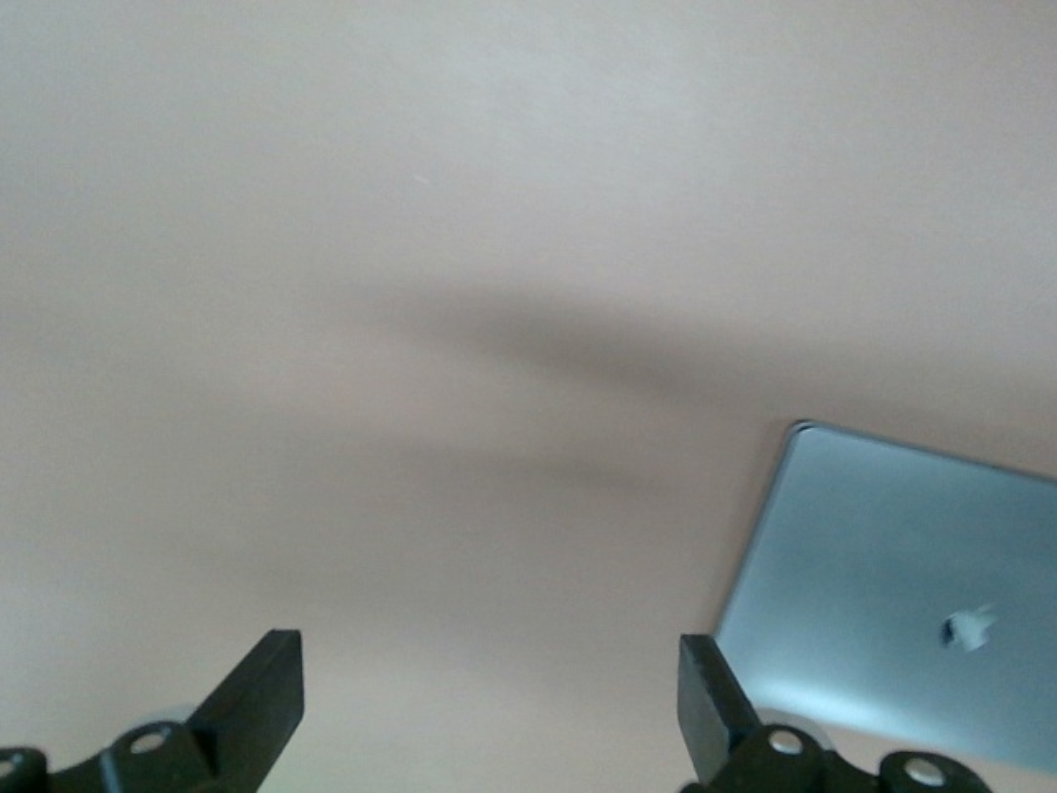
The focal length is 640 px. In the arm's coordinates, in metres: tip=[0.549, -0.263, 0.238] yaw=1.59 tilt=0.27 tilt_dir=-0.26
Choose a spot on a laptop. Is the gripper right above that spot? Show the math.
Laptop: at (889, 610)
Going straight down, the gripper lands at: (544, 370)
Offset right in the image ≈ 0.228 m
Offset up in the image ≈ -0.163 m
Image right, in the arm's axes = (cos(yaw), sin(yaw)) = (cos(1.59), sin(1.59)) = (-0.019, 1.000)
Image up, in the arm's axes = (-sin(yaw), cos(yaw)) = (-1.000, -0.019)
Move = offset right × image right + offset up × image up = 0.228 × (-0.019, 1.000) + (-0.163) × (-1.000, -0.019) = (0.159, 0.231) m
New position = tip + move = (0.549, -0.263) + (0.159, 0.231) = (0.708, -0.032) m
Length of the move = √(0.159² + 0.231²) = 0.280 m
Lined up (within 0.02 m)? 0.280 ≥ 0.02, so no
